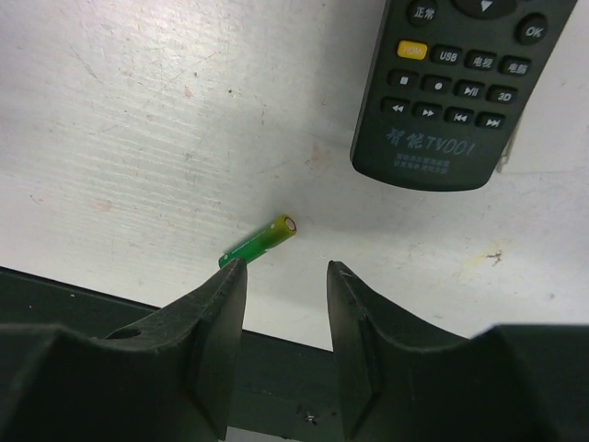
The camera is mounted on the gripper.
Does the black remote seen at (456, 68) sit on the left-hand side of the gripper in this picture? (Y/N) N
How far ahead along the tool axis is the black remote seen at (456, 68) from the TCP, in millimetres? 15 millimeters
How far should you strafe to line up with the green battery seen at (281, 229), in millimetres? Left 2 millimeters
